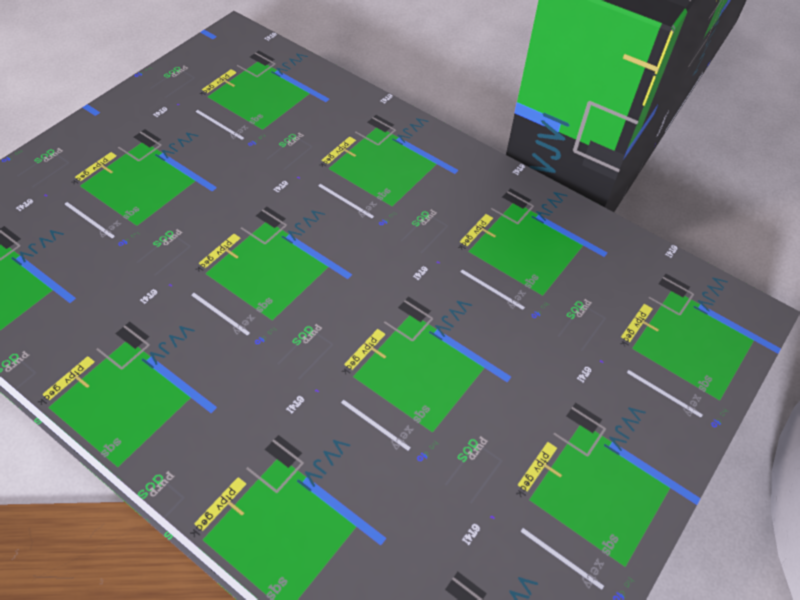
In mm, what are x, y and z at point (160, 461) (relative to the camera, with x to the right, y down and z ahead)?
(-57, 39, 180)

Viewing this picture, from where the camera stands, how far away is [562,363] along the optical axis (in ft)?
0.66

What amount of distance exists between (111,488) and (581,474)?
0.410 ft

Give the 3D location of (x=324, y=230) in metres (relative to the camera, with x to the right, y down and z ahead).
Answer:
(-0.022, -0.021, 0.224)

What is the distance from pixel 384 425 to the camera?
18.8 cm

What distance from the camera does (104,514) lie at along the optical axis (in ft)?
0.67

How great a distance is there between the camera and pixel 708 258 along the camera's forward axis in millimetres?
265

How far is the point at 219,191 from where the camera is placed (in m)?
0.23

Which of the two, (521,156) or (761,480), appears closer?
(761,480)

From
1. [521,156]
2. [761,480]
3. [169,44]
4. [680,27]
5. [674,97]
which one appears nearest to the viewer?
[680,27]

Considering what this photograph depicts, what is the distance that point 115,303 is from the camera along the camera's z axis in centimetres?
20.6

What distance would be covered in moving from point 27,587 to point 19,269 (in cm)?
8.5

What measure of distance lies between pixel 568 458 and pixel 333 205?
10.2cm

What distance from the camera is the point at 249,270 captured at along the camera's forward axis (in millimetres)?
214

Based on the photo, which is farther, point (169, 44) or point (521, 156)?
point (169, 44)

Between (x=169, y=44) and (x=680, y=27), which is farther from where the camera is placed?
(x=169, y=44)

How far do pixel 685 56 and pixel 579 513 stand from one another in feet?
0.49

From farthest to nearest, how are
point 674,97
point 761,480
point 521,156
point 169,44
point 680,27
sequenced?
point 169,44
point 674,97
point 521,156
point 761,480
point 680,27

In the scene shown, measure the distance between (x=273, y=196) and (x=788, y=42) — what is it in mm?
255

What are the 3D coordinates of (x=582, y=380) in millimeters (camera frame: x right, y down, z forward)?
(48, 21, 198)

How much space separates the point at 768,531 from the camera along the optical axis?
0.686 ft

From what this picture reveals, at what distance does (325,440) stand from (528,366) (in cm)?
5.7

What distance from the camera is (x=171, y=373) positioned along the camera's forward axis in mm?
194
